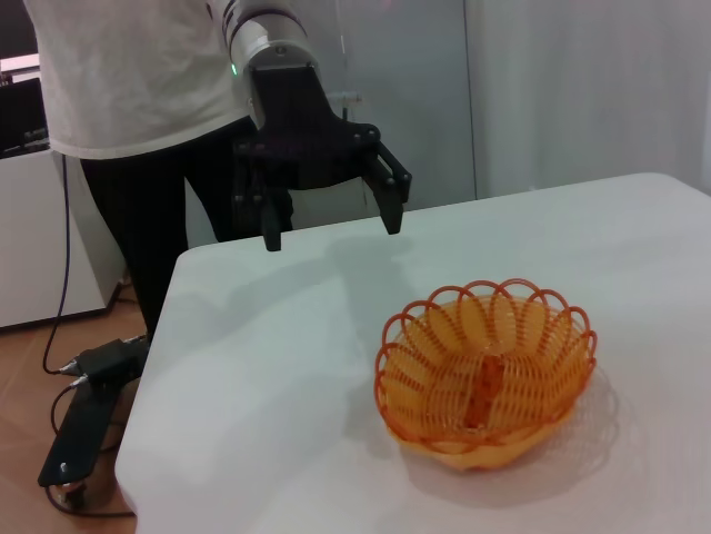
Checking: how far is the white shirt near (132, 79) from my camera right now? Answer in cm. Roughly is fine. That's 104 centimetres.
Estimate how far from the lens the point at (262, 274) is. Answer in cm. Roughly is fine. 71 centimetres.
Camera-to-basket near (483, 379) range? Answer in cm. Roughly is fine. Depth: 47 centimetres.
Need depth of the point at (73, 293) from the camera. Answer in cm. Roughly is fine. I'd estimate 221 centimetres.
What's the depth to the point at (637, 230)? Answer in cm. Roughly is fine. It's about 71 centimetres away.
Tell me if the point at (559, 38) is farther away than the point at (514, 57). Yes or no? No.
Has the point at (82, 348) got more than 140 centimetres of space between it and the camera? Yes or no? Yes.
